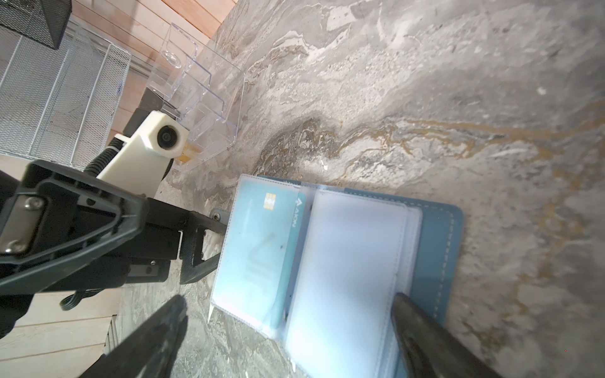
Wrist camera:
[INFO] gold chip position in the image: (270, 200)
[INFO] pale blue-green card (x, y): (258, 249)
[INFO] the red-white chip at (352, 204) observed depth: Not visible.
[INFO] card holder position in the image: (435, 235)
